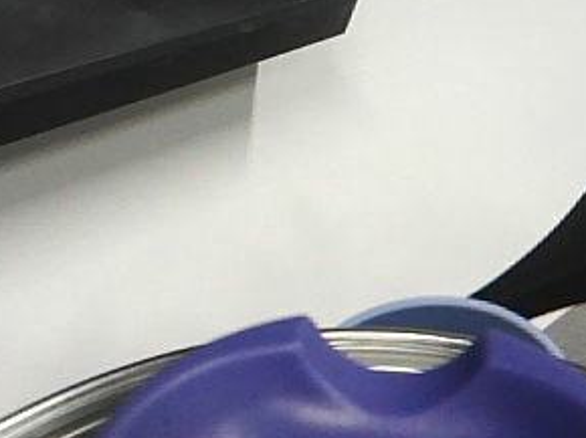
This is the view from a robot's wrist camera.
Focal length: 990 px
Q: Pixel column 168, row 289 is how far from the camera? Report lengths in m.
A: 0.518 metres
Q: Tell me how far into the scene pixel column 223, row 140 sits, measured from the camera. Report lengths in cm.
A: 52.6 centimetres
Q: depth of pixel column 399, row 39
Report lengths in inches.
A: 23.8 inches
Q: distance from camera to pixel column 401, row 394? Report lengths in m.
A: 0.118 metres
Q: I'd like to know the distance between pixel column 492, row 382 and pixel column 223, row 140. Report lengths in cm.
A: 41.9 centimetres
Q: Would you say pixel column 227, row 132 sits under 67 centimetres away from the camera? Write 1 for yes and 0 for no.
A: 1
